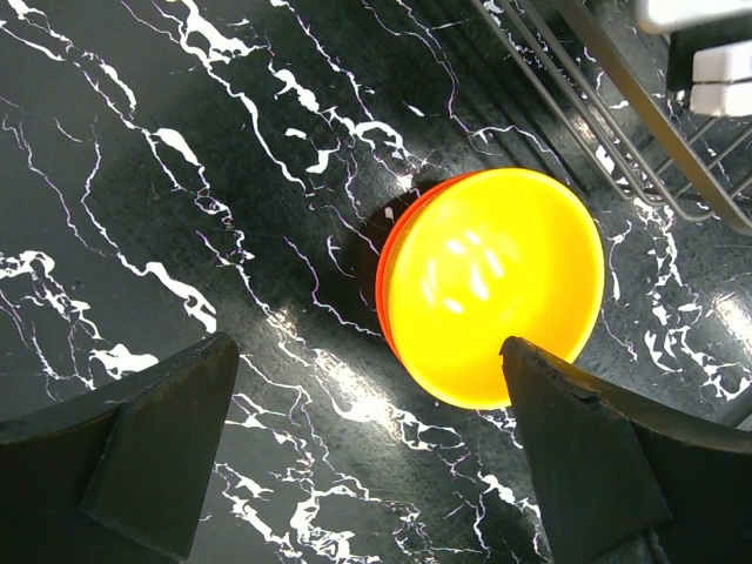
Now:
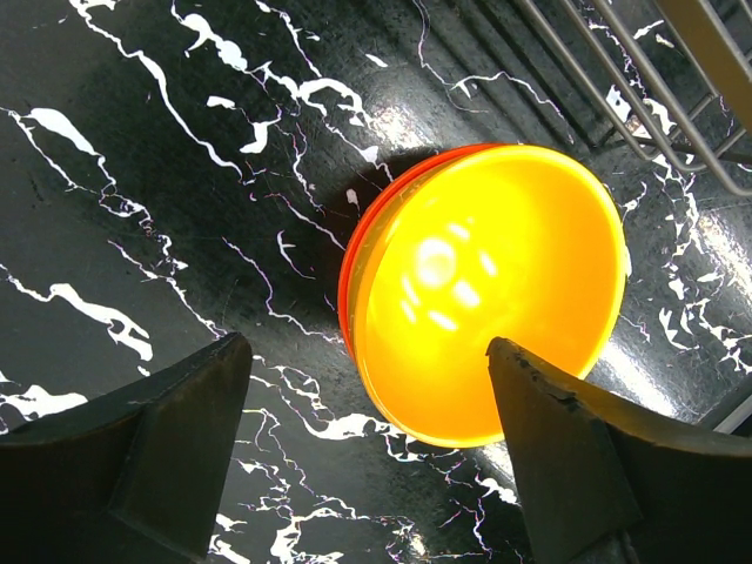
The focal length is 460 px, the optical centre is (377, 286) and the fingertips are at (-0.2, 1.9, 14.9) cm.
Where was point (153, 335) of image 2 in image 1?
[219, 311]
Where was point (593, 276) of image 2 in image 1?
[578, 282]
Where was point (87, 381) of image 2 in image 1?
[160, 345]
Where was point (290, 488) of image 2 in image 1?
[314, 462]
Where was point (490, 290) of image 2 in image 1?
[497, 289]
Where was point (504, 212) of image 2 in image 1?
[509, 227]
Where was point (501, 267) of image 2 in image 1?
[506, 270]
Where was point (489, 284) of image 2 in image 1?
[496, 284]
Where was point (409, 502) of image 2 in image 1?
[417, 489]
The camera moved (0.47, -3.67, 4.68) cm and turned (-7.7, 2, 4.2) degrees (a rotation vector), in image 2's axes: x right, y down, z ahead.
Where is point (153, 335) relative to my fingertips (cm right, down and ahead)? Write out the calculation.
Same point in image 1: (219, 311)
Lens distortion: small
Without the rotation = (219, 311) rotated by (7.7, -2, -4.2) degrees = (201, 261)
Disparity in y = 261 - 335 = -74 px
Pixels from centre = 261 - 286 = -25 px
Depth = (focal length × move down - pixels from centre × move ahead) / disparity = (460 × (-3.67) - (-25) × 4.68) / (-74) = (-1688.2 - (-117)) / (-74) = -1571.2 / (-74) = 21.2 cm
Right of the camera = (x - centre x) × depth / focal length = (153 - 377) × 21.2 / 460 = -10.3 cm
Down from the camera = (y - centre y) × depth / focal length = (335 - 286) × 21.2 / 460 = 2.3 cm
Offset = (right, down, depth) - fingertips = (-10.3, 2.3, 21.2) - (-0.2, 1.9, 14.9) = (-10.1, 0.4, 6.3) cm
Between the fingers? no
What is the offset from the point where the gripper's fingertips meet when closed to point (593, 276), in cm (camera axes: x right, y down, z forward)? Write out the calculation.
Same point in image 1: (578, 282)
Lens distortion: small
Without the rotation = (578, 282) rotated by (7.7, -2, -4.2) degrees = (558, 206)
Disparity in y = 206 - 276 = -70 px
Pixels from centre = 206 - 286 = -80 px
Depth = (focal length × move down - pixels from centre × move ahead) / disparity = (460 × (-3.67) - (-80) × 4.68) / (-70) = (-1688.2 - (-374.4)) / (-70) = -1313.8 / (-70) = 18.8 cm
Right of the camera = (x - centre x) × depth / focal length = (593 - 377) × 18.8 / 460 = 8.8 cm
Down from the camera = (y - centre y) × depth / focal length = (276 - 286) × 18.8 / 460 = -0.4 cm
Offset = (right, down, depth) - fingertips = (8.8, -0.4, 18.8) - (-0.2, 1.9, 14.9) = (9.0, -2.3, 3.9) cm
Between the fingers? no
